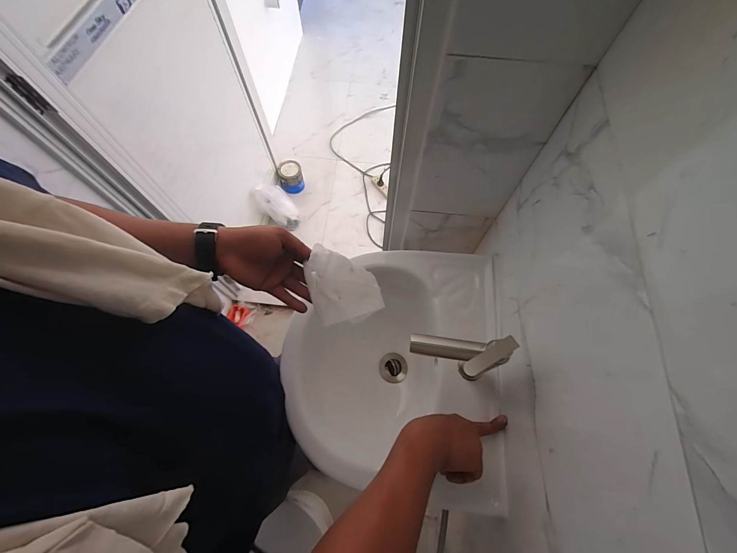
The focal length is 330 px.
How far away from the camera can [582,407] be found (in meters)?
0.458

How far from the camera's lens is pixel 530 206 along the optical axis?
0.490m

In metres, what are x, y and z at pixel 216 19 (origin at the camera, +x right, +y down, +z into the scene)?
(-0.519, -0.876, 1.110)

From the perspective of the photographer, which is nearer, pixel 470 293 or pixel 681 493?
pixel 681 493

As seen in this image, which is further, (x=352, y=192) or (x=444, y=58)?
(x=352, y=192)

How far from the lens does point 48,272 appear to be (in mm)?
193

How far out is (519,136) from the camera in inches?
17.87

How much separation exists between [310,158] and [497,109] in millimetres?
1656

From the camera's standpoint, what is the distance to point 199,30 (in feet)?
3.711

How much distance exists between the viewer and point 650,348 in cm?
40.6

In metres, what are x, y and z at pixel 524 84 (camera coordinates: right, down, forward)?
(0.184, -0.226, 0.383)

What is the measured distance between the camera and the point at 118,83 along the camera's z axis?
47.54 inches

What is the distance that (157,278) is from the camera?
266mm

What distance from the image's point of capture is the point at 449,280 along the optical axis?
0.606 metres

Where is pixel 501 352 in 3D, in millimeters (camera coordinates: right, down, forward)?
(160, 91, 390)

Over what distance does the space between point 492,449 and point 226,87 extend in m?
1.486

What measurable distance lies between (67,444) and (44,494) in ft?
0.071

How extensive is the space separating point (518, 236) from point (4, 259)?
22.25 inches

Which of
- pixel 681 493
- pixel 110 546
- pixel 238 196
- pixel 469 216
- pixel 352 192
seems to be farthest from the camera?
pixel 352 192

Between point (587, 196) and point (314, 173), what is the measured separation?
1697mm

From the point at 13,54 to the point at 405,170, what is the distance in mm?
686

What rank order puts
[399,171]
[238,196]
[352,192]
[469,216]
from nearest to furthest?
[399,171] < [469,216] < [238,196] < [352,192]

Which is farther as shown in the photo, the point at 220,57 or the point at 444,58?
the point at 220,57
